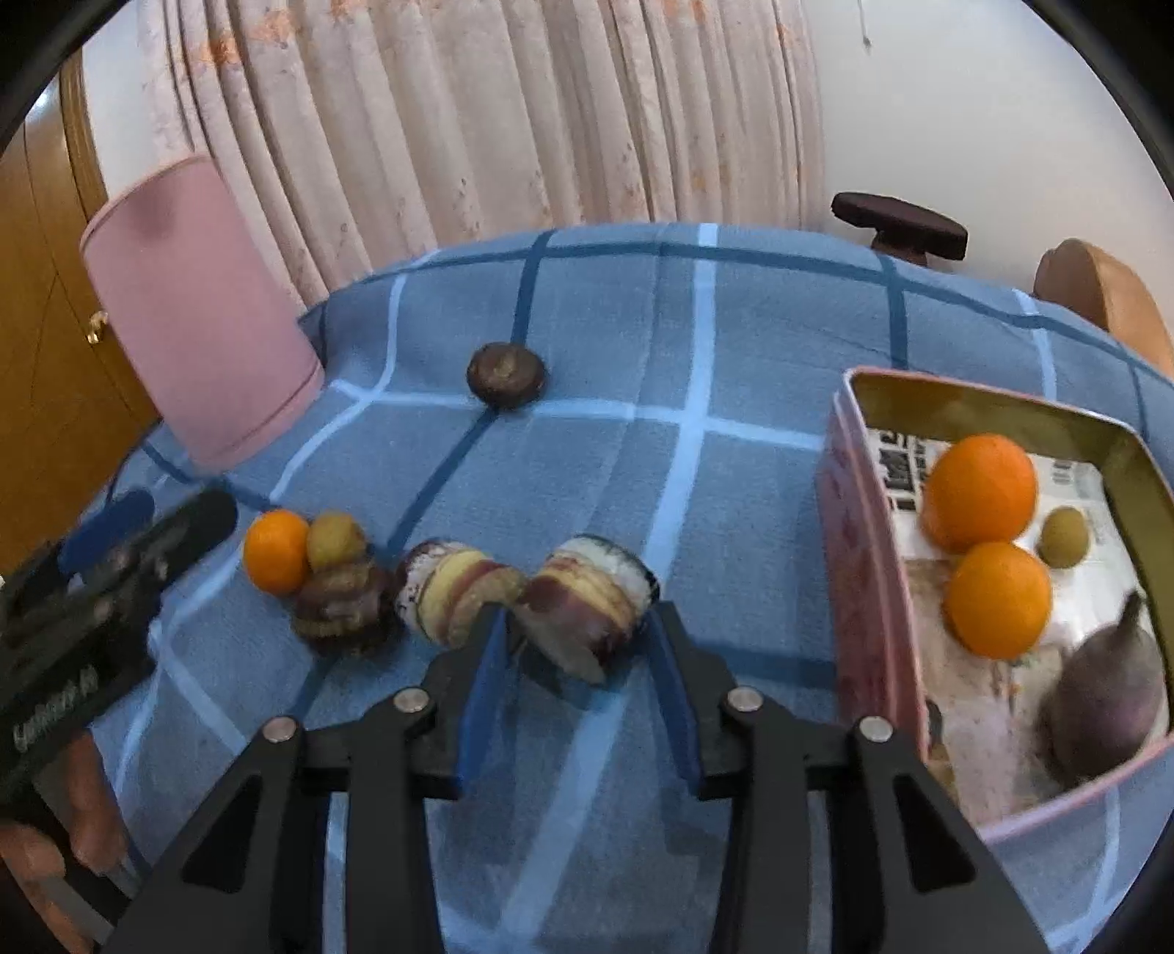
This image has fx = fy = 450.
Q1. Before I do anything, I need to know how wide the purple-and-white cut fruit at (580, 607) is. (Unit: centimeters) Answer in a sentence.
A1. I'd put it at 3.0 cm.

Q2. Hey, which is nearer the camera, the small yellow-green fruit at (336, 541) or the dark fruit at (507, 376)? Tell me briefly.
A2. The small yellow-green fruit, by the look of it.

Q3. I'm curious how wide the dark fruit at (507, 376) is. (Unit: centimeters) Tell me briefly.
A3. 4.0 cm

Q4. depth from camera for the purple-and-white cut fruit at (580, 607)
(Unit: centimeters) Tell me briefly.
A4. Somewhere near 11.0 cm.

